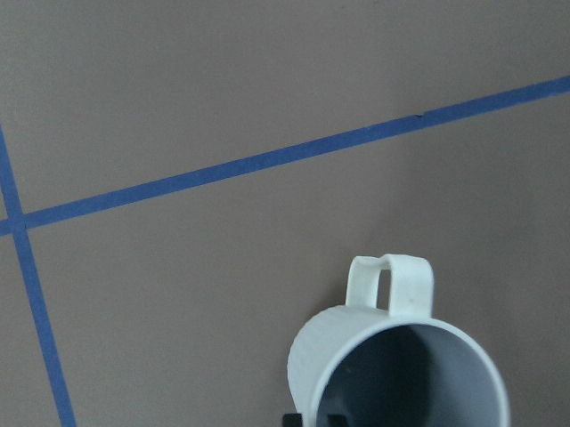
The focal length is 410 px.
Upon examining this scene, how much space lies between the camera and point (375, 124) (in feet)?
0.865

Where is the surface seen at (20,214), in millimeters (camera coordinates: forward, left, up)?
(269, 172, 1)

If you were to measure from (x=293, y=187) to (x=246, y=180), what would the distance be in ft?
0.101

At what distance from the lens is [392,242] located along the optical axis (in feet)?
0.868

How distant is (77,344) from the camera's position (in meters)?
0.270

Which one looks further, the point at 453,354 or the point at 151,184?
the point at 151,184

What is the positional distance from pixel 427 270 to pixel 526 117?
0.451 feet

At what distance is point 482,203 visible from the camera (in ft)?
0.863

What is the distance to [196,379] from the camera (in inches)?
10.59

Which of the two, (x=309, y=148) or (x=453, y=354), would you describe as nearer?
(x=453, y=354)

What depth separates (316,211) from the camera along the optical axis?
0.265 m

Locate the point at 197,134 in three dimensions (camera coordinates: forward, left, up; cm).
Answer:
(26.6, 5.7, 5.2)

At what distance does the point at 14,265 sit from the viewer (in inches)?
10.63

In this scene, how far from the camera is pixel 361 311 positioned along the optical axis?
227 millimetres

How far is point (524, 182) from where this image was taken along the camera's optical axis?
262 mm

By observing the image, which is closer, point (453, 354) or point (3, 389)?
point (453, 354)

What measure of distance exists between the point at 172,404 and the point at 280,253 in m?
0.122

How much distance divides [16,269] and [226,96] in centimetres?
17.8

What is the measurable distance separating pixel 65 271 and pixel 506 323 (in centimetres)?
28.6

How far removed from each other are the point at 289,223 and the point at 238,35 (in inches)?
4.92

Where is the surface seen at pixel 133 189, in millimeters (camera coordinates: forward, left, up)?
(267, 98, 17)
